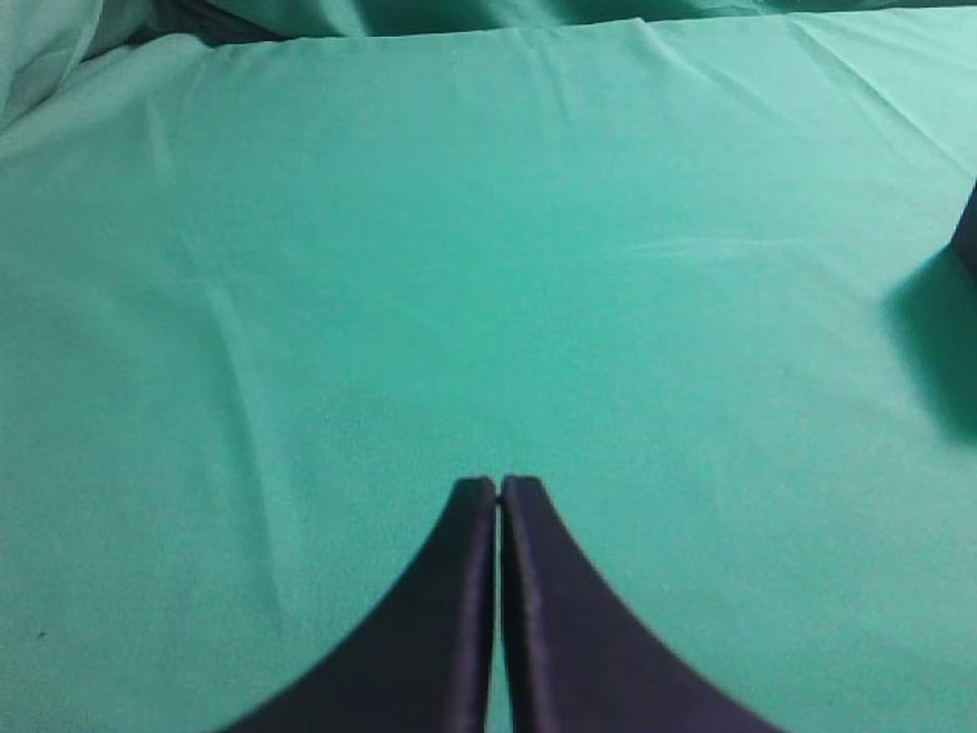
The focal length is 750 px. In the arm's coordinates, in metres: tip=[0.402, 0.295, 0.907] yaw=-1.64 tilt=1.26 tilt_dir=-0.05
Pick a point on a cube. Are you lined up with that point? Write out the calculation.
Cube: pixel (970, 229)
Spot straight below the gripper: below the image
Error right in the image ≈ 0.223 m
Error up in the image ≈ 0.246 m
Image right, in the arm's axes = (cos(yaw), sin(yaw)) = (cos(-1.64), sin(-1.64)) = (-0.069, -0.998)
Image up, in the arm's axes = (-sin(yaw), cos(yaw)) = (0.998, -0.069)
Move = error right × image right + error up × image up = 0.223 × (-0.069, -0.998) + 0.246 × (0.998, -0.069) = (0.230, -0.240) m
New position = tip + move = (0.402, 0.295) + (0.230, -0.240) = (0.632, 0.055) m
Distance to move = √(0.230² + (-0.240)²) = 0.332 m
Lined up (within 0.02 m)? 0.332 ≥ 0.02, so no
